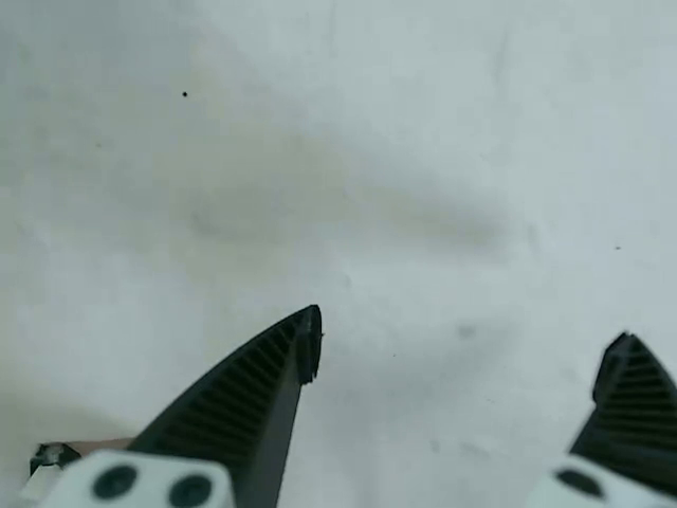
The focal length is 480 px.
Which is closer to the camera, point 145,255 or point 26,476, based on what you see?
point 145,255

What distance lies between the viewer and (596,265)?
0.144 metres

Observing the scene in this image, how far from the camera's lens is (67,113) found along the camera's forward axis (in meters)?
0.137

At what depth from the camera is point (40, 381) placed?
0.190 metres

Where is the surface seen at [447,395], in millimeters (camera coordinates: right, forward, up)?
(37, 175, -51)

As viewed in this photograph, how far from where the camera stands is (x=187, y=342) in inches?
6.84

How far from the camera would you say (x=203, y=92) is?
13.1 centimetres

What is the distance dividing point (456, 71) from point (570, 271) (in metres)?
0.070

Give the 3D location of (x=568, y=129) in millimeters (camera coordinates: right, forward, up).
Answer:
(58, 126, 33)

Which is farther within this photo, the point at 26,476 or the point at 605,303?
the point at 26,476

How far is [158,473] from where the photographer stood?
7.2 cm

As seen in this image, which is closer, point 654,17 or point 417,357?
point 654,17

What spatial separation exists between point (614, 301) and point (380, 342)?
7.5cm

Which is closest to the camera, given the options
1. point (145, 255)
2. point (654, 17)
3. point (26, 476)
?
point (654, 17)

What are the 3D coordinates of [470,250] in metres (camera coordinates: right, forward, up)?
(0.037, 0.146, 0.001)

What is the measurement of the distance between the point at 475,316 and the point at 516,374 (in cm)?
2.9

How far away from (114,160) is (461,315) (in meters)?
0.118

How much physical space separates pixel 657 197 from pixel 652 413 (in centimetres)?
6.9

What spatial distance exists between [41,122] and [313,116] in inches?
3.15

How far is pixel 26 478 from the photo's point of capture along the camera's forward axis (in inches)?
8.81

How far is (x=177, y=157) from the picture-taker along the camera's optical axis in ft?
0.460

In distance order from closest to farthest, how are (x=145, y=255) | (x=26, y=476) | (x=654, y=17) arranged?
(x=654, y=17) < (x=145, y=255) < (x=26, y=476)

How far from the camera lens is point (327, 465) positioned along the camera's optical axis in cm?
19.9
